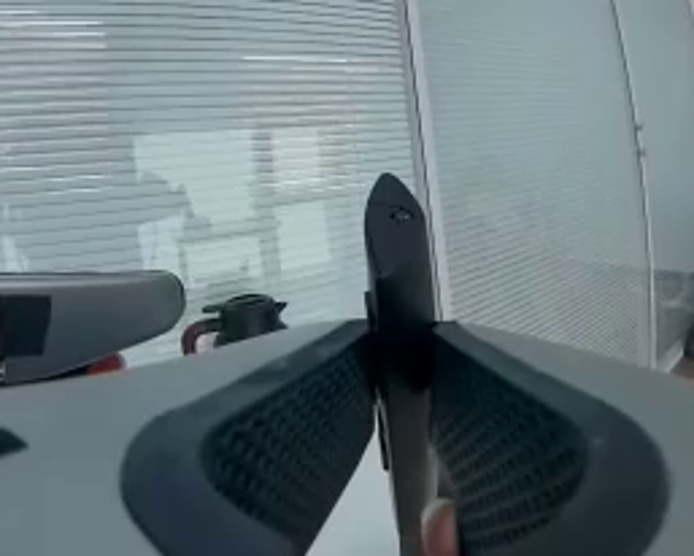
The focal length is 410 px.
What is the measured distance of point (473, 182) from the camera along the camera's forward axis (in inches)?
38.86

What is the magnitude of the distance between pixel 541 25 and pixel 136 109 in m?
1.157

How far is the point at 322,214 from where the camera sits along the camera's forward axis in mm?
867

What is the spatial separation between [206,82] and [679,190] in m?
1.945

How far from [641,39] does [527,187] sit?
3.426 ft

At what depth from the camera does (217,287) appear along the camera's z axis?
2.665 ft

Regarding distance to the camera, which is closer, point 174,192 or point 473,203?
point 174,192

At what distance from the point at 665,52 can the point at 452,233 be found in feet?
5.087

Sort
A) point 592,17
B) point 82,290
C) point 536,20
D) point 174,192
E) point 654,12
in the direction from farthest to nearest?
1. point 654,12
2. point 592,17
3. point 536,20
4. point 174,192
5. point 82,290

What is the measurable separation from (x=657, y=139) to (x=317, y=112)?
1.493 m

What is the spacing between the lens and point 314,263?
881mm

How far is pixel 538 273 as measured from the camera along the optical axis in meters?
1.137

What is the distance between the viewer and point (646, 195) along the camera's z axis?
4.449 ft

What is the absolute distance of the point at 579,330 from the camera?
1.264 meters

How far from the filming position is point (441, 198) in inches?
37.50

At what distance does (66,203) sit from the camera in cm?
67.6

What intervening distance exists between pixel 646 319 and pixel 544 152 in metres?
0.931

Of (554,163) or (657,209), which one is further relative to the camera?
(657,209)

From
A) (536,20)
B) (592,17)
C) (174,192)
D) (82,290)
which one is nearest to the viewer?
(82,290)

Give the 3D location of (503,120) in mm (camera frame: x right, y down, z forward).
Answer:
(426, -412, 997)

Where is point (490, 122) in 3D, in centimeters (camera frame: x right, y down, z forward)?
(37.9, -39.6, 98.0)

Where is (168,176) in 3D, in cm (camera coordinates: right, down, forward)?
(-33.6, -17.1, 73.5)

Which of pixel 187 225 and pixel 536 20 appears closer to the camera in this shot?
pixel 187 225
